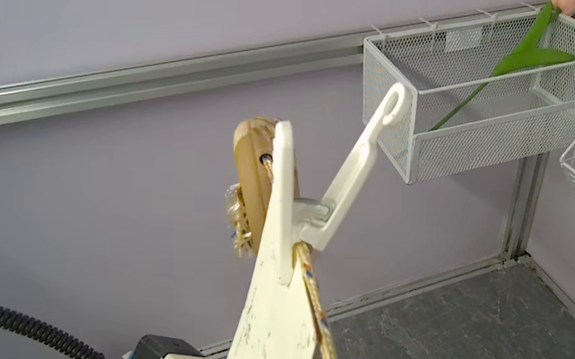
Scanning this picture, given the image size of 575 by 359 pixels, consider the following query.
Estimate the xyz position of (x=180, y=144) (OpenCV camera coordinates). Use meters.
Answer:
(-0.123, -0.036, 0.566)

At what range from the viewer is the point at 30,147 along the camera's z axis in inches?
21.18

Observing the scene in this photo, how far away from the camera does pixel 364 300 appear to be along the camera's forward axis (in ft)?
2.357

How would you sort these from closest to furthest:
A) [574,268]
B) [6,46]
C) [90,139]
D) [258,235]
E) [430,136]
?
[258,235] → [430,136] → [6,46] → [90,139] → [574,268]

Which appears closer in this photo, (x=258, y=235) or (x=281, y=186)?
(x=281, y=186)

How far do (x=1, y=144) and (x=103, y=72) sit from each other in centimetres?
13.4

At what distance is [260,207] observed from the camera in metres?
0.222

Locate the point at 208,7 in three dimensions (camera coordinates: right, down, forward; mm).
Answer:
(-78, -166, 514)

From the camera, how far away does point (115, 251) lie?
613mm

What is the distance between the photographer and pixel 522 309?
25.23 inches

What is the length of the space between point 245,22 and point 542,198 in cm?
53.2

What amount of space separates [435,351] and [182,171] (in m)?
0.418

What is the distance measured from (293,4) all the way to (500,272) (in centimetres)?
51.4

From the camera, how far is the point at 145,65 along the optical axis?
51.9 cm

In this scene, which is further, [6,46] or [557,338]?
[557,338]

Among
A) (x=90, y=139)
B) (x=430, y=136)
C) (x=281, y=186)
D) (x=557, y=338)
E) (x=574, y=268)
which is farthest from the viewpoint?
(x=574, y=268)

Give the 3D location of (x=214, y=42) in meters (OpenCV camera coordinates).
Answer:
(-0.075, -0.137, 0.529)

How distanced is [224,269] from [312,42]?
31.8cm

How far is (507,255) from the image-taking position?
29.20 inches

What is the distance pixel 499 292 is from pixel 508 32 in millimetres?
368

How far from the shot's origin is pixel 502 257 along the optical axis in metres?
0.746

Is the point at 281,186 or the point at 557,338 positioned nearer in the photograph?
the point at 281,186

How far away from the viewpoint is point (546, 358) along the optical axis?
56.7cm
